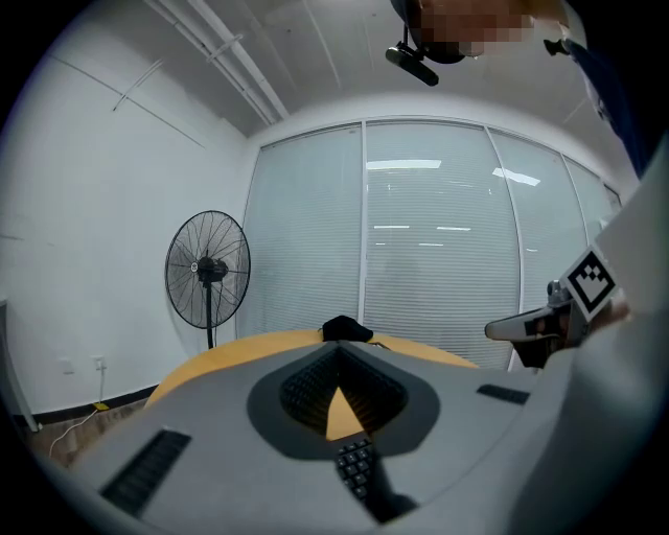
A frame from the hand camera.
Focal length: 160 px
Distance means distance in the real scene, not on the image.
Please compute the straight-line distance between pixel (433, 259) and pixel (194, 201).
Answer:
About 1779 mm.
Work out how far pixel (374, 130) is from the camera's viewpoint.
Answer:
About 1017 mm.
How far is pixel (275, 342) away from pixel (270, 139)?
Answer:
About 1799 mm.
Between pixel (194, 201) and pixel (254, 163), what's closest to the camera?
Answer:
Pixel (194, 201).
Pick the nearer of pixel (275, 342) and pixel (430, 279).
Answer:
Pixel (275, 342).
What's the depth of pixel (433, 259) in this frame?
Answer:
About 857 mm.
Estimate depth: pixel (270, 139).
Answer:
About 1275 mm.
